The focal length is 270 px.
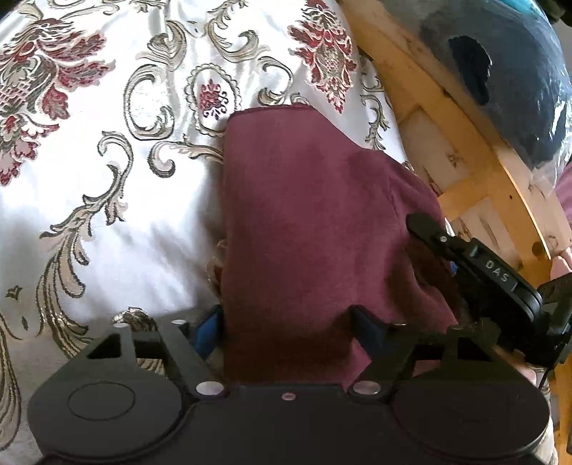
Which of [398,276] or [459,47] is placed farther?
[459,47]

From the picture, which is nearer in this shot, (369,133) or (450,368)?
(450,368)

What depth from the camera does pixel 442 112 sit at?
338 millimetres

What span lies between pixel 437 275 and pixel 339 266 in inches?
3.85

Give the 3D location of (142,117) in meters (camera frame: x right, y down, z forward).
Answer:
(-0.116, -0.101, 0.169)

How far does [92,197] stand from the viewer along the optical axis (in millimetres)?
133

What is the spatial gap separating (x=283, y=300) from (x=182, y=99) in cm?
18.8

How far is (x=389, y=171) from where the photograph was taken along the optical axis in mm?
209

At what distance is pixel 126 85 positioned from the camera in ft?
0.504

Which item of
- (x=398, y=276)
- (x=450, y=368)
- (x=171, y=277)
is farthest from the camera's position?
(x=398, y=276)

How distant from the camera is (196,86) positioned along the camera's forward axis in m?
0.203

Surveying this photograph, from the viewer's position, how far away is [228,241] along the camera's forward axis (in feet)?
0.519

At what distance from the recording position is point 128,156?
0.159 m

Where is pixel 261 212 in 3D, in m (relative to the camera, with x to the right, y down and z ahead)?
(-0.017, -0.020, 0.158)

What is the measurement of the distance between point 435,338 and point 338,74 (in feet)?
1.209

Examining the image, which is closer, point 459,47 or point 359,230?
point 359,230

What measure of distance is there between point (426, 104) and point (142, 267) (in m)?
0.449

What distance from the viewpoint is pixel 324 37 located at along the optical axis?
0.950 ft

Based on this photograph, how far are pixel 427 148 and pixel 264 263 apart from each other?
395mm

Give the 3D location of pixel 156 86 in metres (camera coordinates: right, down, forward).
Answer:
(-0.111, -0.133, 0.173)

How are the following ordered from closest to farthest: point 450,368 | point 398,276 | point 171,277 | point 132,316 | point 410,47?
point 450,368 → point 132,316 → point 171,277 → point 398,276 → point 410,47

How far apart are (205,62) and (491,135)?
1.385ft

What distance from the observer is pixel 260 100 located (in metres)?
0.238
